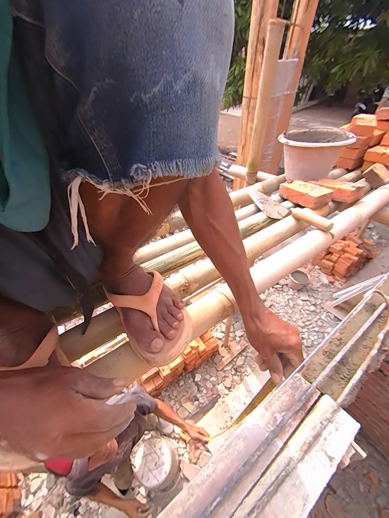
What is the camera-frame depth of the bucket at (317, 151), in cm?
85.0
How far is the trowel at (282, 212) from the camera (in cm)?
68.7
